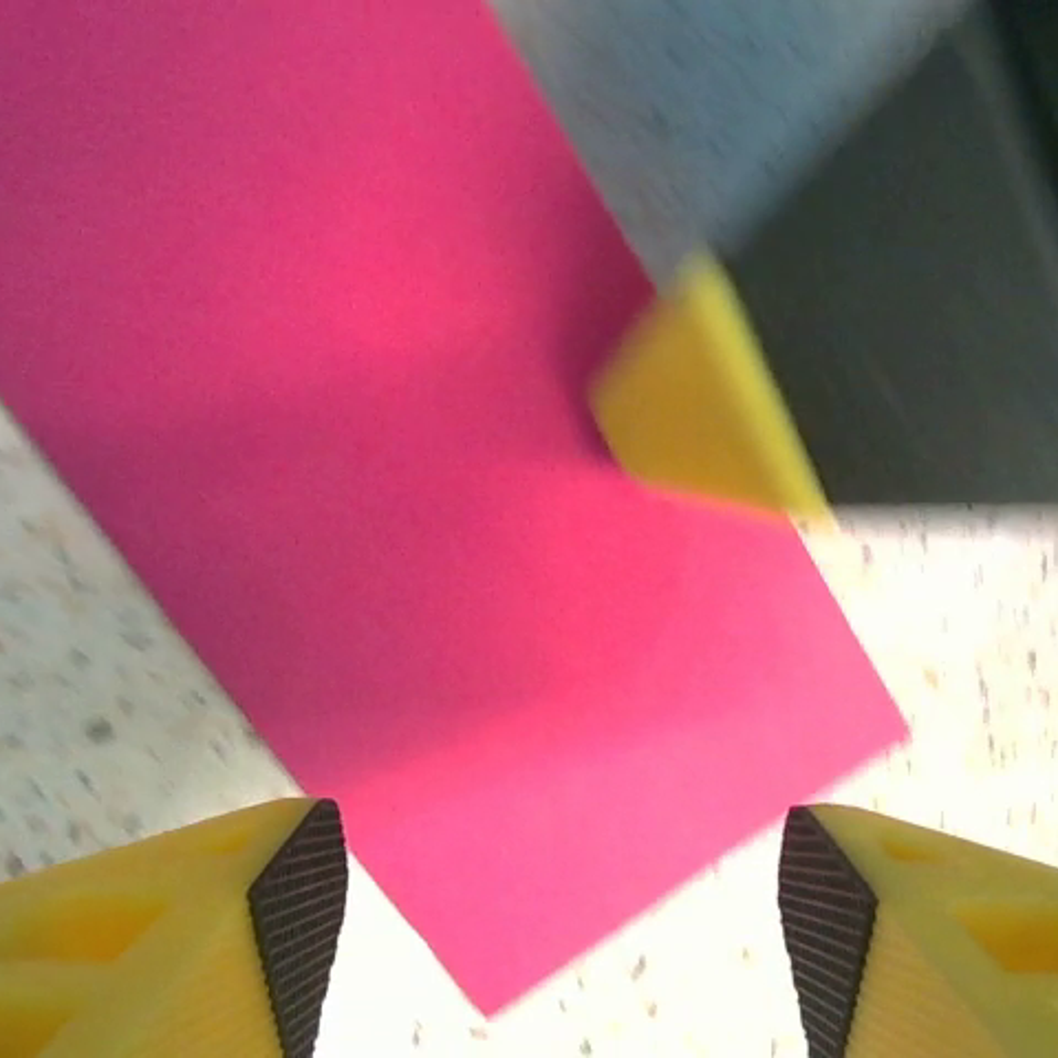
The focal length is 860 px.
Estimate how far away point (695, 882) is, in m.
0.176
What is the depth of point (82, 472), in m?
0.140
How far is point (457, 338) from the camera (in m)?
0.161
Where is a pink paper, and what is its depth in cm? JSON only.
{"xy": [283, 265], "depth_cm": 15.2}
